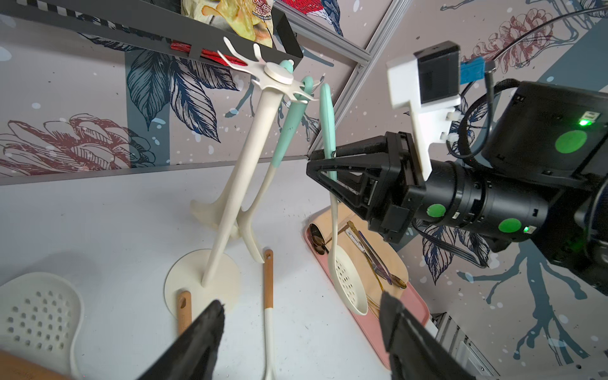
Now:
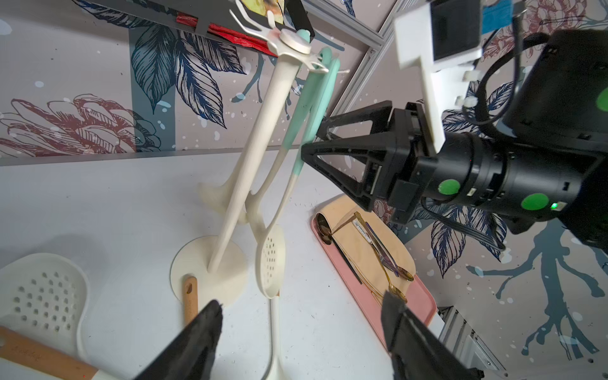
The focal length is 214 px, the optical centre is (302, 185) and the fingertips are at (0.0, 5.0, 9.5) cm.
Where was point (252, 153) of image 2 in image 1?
[242, 172]
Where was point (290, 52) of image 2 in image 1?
[273, 84]
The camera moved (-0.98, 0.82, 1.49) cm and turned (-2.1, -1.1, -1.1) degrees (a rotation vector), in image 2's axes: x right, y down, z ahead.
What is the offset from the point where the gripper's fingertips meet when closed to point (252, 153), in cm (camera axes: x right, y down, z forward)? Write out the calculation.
In image 1: (242, 172)
Lens distortion: small, but non-square pixels can throw off triangulation
Depth by eye ≈ 23.3 cm
Right of the camera ≈ -5.4 cm
Down from the camera ≈ -3.3 cm
Offset = (right, down, depth) - fingertips = (-5.4, -3.3, 23.3) - (0.0, 5.0, 9.5) = (-5.4, -8.3, 13.8) cm
Would closing now pinch that exact spot? no
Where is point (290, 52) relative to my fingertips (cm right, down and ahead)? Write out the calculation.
In image 1: (273, 84)
Lens distortion: small
Without the rotation = (273, 84) rotated by (2.1, 1.1, 1.1) degrees = (279, 74)
Parallax in y = 74 - 52 = 22 px
Pixels from centre = 74 - 185 = -111 px
Depth = (focal length × move down - pixels from centre × move ahead) / parallax = (214 × 0.82 - (-111) × 1.49) / 22 = (175.48 - (-165.39)) / 22 = 340.87 / 22 = 15.5 cm
Right of the camera ≈ -0.9 cm
Down from the camera ≈ -9.1 cm
Offset = (right, down, depth) - fingertips = (-0.9, -9.1, 15.5) - (0.0, 5.0, 9.5) = (-0.9, -14.1, 6.0) cm
Would closing now pinch that exact spot? no
